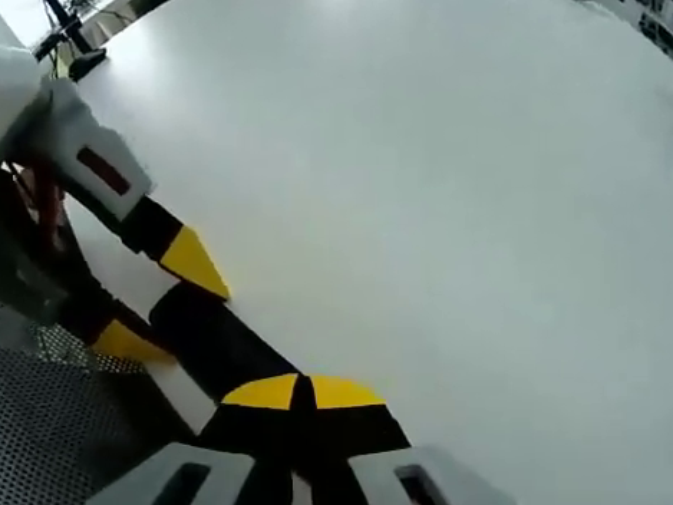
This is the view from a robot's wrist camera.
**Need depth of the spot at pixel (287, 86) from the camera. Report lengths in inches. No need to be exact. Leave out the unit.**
9

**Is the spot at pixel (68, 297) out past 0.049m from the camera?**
Yep

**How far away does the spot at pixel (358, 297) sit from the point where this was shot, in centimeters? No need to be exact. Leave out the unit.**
15

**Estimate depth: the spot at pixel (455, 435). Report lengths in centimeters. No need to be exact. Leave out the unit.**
12

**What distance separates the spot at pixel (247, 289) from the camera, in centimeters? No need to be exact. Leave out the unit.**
16

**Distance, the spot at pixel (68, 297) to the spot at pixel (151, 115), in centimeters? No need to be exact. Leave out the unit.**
24

